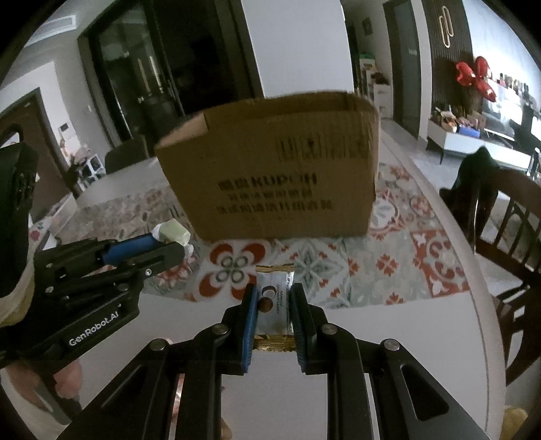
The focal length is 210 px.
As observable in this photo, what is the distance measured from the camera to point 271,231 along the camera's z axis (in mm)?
258

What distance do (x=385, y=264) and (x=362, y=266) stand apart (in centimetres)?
2.7

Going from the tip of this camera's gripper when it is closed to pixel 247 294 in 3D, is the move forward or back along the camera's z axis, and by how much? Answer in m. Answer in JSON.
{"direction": "back", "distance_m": 0.025}

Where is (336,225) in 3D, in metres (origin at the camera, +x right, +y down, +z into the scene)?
(0.072, -0.009, 0.234)

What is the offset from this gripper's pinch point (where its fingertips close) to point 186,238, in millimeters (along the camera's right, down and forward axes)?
(-72, -33, 30)

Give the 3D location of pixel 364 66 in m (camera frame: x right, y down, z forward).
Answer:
(1.590, -2.921, 2.512)

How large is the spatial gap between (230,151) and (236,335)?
0.160 metres

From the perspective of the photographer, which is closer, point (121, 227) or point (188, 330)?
point (188, 330)

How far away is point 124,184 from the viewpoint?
597 mm

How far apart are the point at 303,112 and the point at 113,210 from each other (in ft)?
1.794

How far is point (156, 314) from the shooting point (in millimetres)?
216

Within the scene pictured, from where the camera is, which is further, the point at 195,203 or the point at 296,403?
the point at 195,203

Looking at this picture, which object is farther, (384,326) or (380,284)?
(380,284)

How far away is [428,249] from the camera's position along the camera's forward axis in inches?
8.12

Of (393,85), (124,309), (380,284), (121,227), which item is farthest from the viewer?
(393,85)

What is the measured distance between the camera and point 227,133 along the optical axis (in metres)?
0.168

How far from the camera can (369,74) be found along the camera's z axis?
8.157 ft

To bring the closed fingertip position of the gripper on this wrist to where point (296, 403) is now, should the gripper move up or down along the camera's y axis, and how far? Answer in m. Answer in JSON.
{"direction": "down", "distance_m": 0.106}

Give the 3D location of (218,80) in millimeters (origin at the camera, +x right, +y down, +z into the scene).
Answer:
(-414, -1143, 1219)

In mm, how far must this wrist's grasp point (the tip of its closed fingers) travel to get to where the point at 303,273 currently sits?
101

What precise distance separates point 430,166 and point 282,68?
1669 millimetres

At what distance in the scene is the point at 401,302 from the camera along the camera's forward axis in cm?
17.4

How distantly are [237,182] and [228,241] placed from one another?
0.333ft

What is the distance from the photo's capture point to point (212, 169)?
0.199 metres

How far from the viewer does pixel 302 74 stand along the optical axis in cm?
102.0

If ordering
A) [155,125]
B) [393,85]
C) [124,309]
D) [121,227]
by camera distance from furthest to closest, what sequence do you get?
[393,85]
[155,125]
[121,227]
[124,309]

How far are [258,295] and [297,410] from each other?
0.117 m
